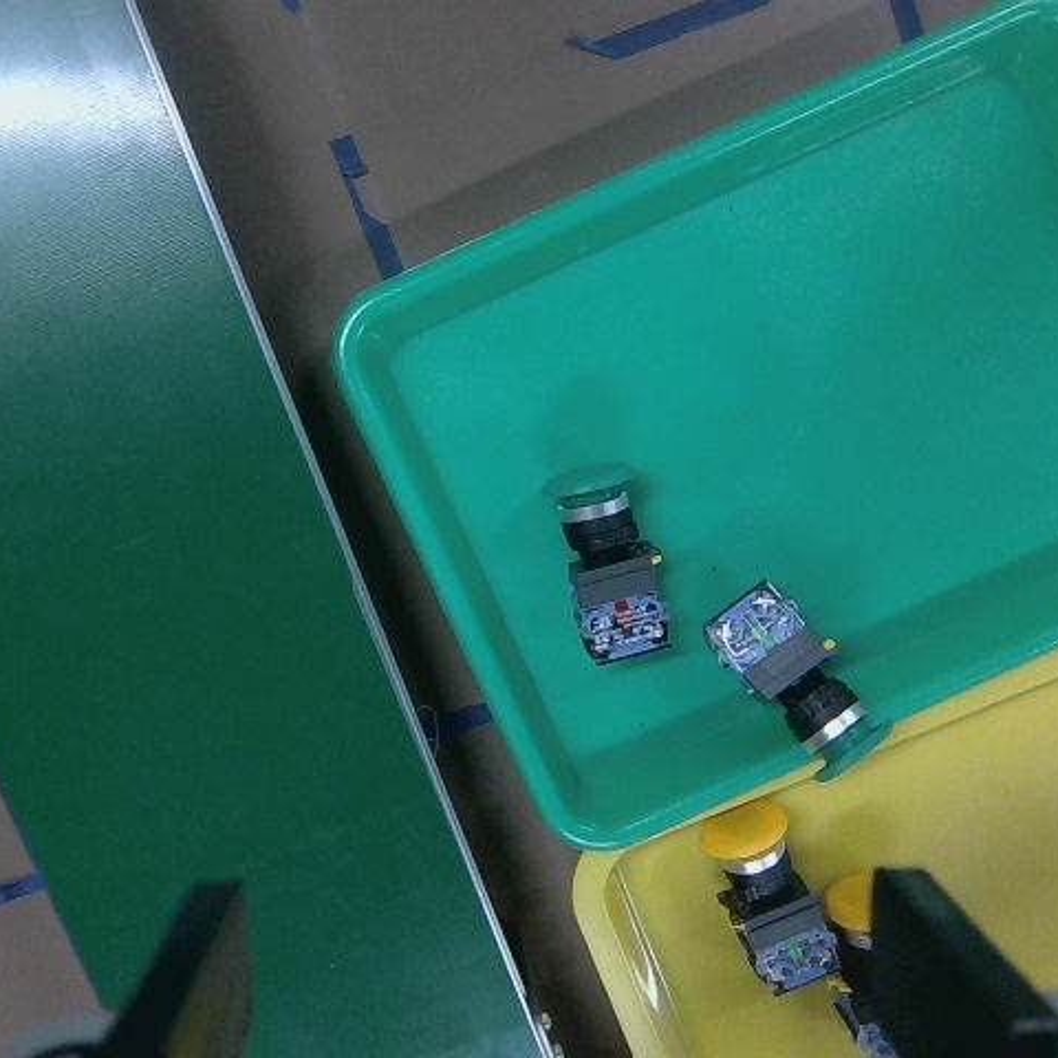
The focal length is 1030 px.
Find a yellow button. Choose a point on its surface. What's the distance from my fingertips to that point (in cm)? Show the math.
Where the fingertips would meet: at (551, 898), depth: about 16.0 cm
Yellow button: at (743, 832), depth: about 43.9 cm
Forward = object depth - fingertip depth = 43.9 - 16.0 = 27.9 cm
Right of the fingertips: about 10.3 cm
Down from the fingertips: about 7.2 cm
Straight-line distance = sqrt(forward^2 + right^2 + down^2) = sqrt(27.9^2 + 10.3^2 + 7.2^2) = 30.6 cm
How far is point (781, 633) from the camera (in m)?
0.42
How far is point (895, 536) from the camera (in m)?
0.45
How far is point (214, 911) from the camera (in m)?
0.13
